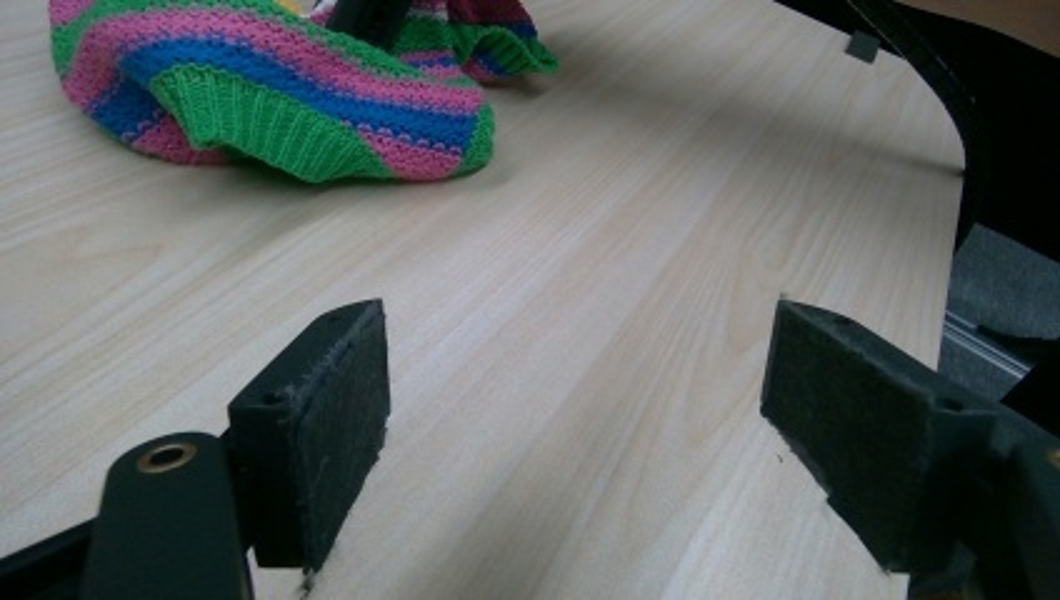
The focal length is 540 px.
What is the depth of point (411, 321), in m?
0.172
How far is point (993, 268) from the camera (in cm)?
136.5
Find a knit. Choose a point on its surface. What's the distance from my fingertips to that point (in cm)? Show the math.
Where the fingertips would meet: at (576, 336), depth ≈ 11.4 cm
Knit: at (216, 81), depth ≈ 16.6 cm
Ahead = object depth − fingertip depth = 16.6 − 11.4 = 5.2 cm
Right of the fingertips ≈ -10.6 cm
Down from the fingertips ≈ -7.5 cm
Straight-line distance = √(ahead² + right² + down²) = √(5.2² + (-10.6)² + (-7.5)²) = 14.0 cm
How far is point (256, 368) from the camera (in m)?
0.152
